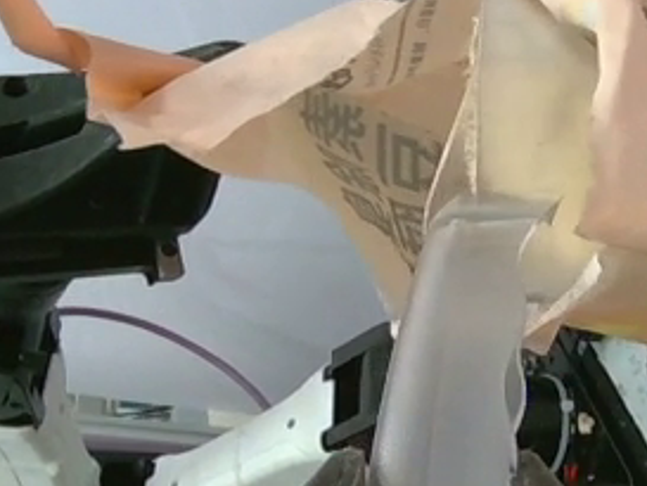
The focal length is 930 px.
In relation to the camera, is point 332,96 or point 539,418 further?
point 539,418

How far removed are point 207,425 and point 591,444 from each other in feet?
1.486

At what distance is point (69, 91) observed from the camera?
0.331 m

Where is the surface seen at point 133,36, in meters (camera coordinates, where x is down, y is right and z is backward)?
(-0.156, -0.142, -0.761)

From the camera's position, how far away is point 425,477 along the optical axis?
0.429 feet

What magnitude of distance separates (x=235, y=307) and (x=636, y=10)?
70.2 cm

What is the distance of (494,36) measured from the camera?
18.9 centimetres

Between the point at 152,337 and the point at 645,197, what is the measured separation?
2.413 feet

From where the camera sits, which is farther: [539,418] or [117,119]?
[539,418]

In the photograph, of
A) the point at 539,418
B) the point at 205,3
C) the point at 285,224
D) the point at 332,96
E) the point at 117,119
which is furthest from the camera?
the point at 285,224

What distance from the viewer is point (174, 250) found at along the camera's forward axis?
376 mm

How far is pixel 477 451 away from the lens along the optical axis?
0.438ft

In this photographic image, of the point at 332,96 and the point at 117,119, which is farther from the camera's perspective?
the point at 117,119

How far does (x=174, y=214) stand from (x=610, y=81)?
0.694 feet

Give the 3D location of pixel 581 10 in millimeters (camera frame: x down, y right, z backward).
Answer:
(-47, 53, -190)

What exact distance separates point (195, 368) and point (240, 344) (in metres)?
0.049

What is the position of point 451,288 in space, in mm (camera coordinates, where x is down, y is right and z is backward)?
(8, 22, -159)

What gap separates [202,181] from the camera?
354 millimetres

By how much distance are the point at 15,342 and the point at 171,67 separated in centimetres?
22.2

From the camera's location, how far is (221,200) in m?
0.815

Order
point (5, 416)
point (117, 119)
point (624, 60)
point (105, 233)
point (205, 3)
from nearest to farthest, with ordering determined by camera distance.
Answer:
point (624, 60), point (117, 119), point (105, 233), point (5, 416), point (205, 3)

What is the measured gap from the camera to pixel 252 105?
24.7 centimetres

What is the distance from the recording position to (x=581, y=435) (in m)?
0.520
